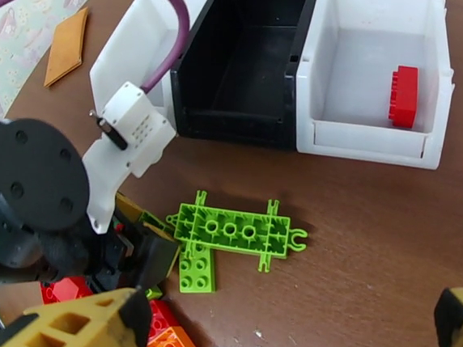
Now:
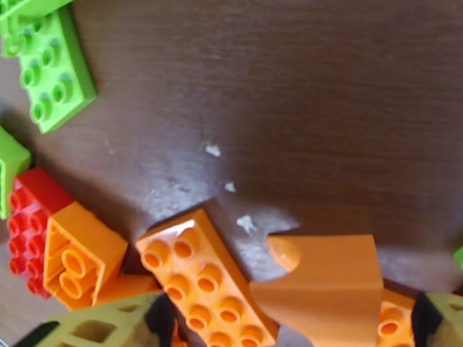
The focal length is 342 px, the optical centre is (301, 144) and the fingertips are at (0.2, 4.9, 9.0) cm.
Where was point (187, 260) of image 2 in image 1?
out of view
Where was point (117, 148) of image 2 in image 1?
[215, 315]
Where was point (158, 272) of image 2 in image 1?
out of view
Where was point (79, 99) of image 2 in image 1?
[208, 290]
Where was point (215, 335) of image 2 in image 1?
out of view
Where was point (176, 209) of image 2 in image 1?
out of view
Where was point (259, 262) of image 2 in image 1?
out of view
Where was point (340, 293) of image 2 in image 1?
out of view
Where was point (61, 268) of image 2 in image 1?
out of view
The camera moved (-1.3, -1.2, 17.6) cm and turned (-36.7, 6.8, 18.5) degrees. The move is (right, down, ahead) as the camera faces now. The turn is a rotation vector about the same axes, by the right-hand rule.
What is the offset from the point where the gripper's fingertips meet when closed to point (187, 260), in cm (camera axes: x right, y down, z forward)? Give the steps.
Match in image 1: out of view, so can't triangulate
Estimated depth ≈ 11.0 cm
Right of the camera ≈ -4.0 cm
Down from the camera ≈ 4.1 cm
Offset = (right, down, depth) - fingertips = (-4.0, 4.1, 11.0) - (0.2, 4.9, 9.0) = (-4.2, -0.8, 2.0) cm
Between the fingers? no
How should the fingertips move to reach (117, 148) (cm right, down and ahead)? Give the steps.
Match in image 1: (215, 315)
Lens distortion: too large to triangulate
Estimated depth ≈ 11.7 cm
Right of the camera ≈ -7.1 cm
Down from the camera ≈ 0.1 cm
Offset = (right, down, depth) - fingertips = (-7.1, 0.1, 11.7) - (0.2, 4.9, 9.0) = (-7.3, -4.8, 2.7) cm
Between the fingers? no
